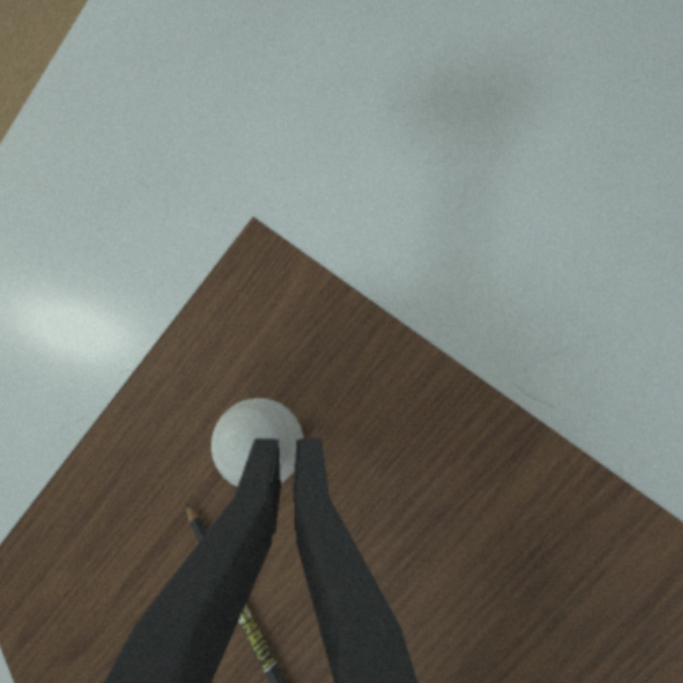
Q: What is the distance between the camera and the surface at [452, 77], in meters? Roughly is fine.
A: about 0.22 meters
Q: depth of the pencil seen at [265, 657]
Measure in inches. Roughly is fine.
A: about 6 inches
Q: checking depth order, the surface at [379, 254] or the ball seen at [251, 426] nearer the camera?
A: the ball seen at [251, 426]
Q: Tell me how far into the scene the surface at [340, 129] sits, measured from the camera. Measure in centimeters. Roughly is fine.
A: about 24 centimeters
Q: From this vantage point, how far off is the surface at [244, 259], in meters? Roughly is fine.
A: about 0.23 meters
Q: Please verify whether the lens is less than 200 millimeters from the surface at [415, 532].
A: yes
